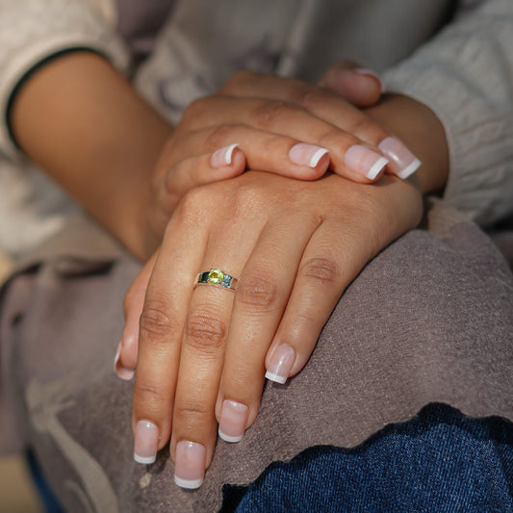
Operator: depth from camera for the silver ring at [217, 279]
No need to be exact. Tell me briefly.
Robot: Depth: 35 cm.
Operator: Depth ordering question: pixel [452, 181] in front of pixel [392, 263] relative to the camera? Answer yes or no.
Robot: No.
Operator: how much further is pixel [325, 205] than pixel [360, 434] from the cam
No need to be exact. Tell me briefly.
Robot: Estimated 5 cm.
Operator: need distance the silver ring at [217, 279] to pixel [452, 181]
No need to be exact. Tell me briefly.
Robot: Close to 17 cm.
